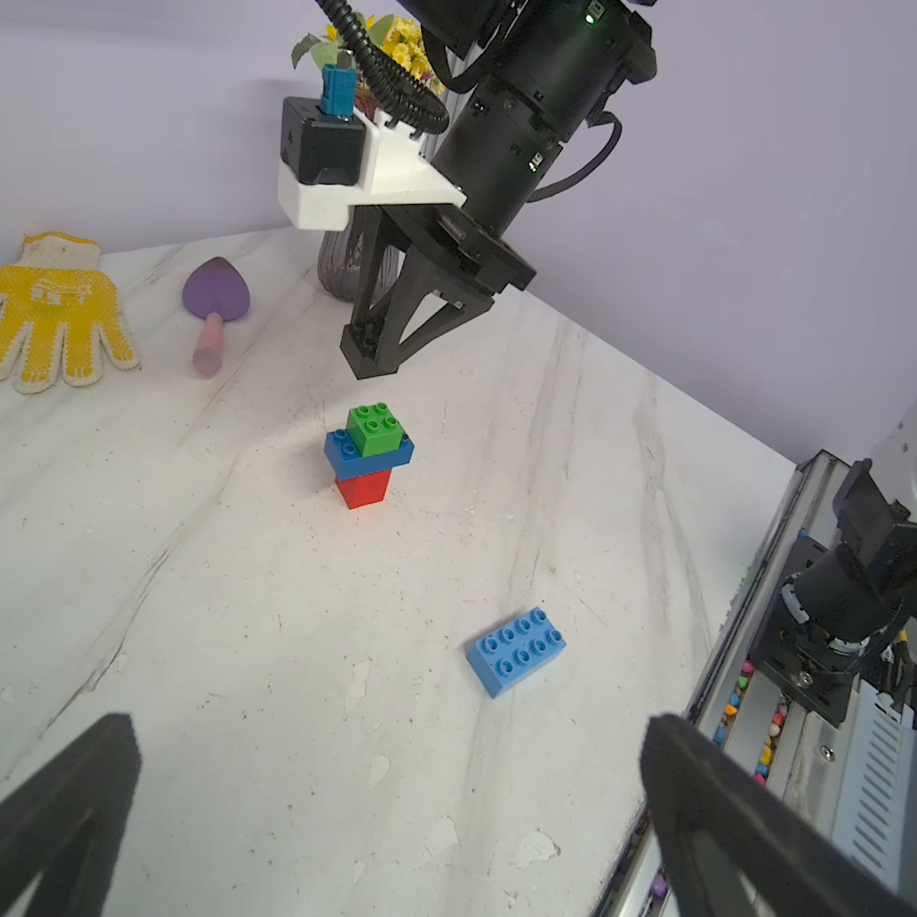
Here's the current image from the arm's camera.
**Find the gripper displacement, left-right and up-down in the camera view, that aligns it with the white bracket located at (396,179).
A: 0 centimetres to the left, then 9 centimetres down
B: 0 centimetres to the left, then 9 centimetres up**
B

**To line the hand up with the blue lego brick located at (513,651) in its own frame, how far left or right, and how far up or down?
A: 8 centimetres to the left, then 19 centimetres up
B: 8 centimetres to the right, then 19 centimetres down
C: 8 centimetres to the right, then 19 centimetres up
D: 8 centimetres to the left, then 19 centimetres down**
B

